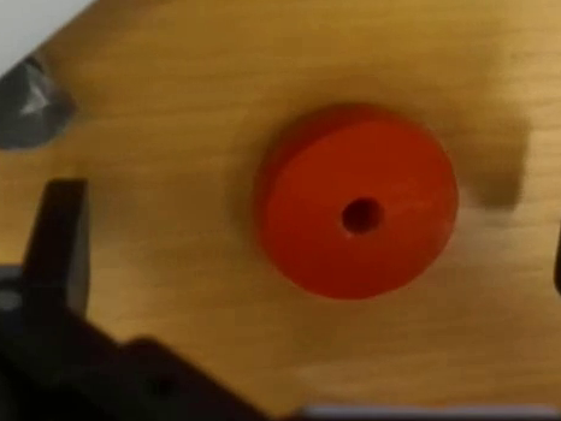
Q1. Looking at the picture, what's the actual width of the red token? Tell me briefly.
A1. My estimate is 3.7 cm.

